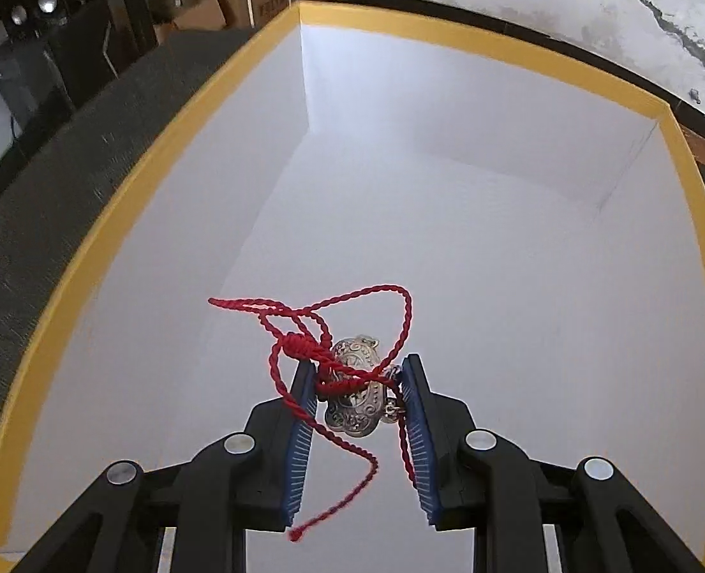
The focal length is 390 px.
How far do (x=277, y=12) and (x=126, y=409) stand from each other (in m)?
1.359

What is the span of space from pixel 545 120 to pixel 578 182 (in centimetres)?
6.0

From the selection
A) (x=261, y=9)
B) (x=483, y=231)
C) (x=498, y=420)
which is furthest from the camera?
(x=261, y=9)

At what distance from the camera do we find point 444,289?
218 mm

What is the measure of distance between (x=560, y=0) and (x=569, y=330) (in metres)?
1.416

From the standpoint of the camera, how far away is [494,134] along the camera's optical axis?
0.232m

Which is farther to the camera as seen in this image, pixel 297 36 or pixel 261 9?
pixel 261 9

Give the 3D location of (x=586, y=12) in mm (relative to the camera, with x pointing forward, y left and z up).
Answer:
(949, -841, 967)

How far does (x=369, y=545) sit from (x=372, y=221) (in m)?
0.182

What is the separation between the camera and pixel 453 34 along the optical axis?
182 mm

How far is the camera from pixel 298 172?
25.5cm

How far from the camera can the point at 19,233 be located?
0.767 feet

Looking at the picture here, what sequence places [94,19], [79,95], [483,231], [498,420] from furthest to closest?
1. [79,95]
2. [94,19]
3. [483,231]
4. [498,420]

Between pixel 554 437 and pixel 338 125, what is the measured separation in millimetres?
248

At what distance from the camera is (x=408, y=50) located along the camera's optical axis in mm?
199

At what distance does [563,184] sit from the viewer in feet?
0.810

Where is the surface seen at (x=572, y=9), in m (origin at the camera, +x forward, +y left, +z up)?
(0.967, -0.791, 0.980)

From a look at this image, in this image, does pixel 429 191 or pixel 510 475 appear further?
pixel 429 191

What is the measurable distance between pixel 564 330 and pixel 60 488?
260mm

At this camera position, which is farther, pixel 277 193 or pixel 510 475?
pixel 277 193

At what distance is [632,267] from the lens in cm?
19.6

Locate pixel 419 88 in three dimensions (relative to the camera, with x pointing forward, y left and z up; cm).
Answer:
(22.1, -4.2, 12.4)

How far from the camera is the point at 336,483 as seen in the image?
16.9cm
